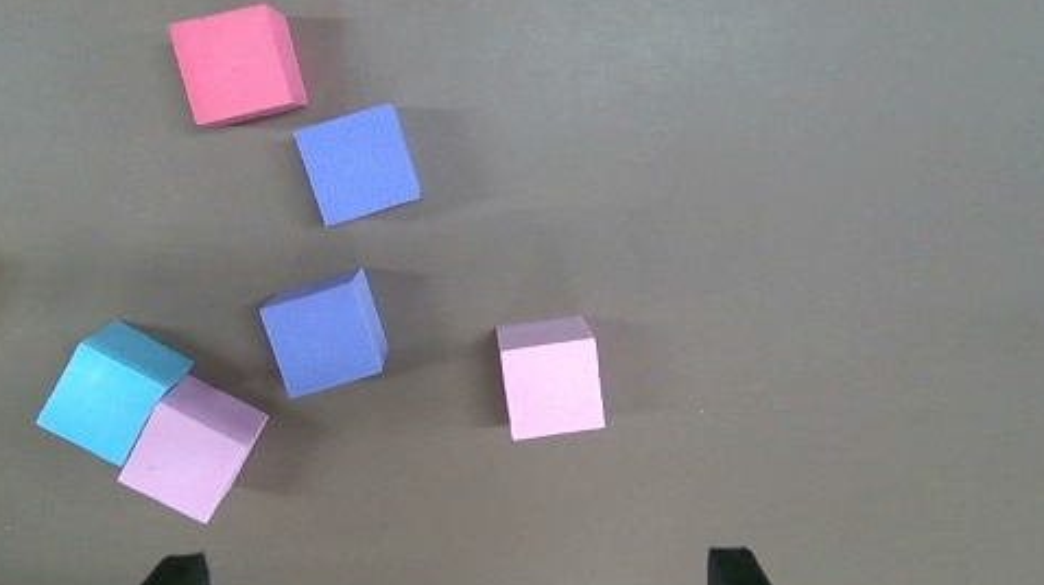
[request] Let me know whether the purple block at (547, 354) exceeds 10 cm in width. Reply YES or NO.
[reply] NO
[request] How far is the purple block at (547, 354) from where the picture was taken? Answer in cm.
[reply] 53.3 cm
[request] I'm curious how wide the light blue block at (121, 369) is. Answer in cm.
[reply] 5.7 cm
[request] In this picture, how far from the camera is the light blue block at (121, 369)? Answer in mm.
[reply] 523 mm
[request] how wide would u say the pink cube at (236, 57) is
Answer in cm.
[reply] 6.6 cm
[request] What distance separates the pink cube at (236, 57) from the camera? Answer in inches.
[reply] 19.5 in
